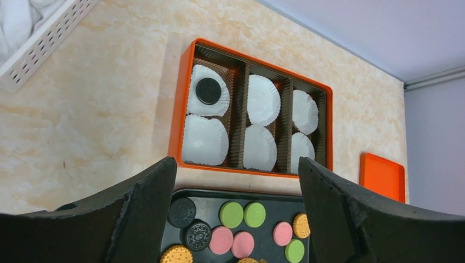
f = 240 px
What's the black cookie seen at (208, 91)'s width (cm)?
4.5 cm
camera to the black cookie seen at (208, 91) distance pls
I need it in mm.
412 mm
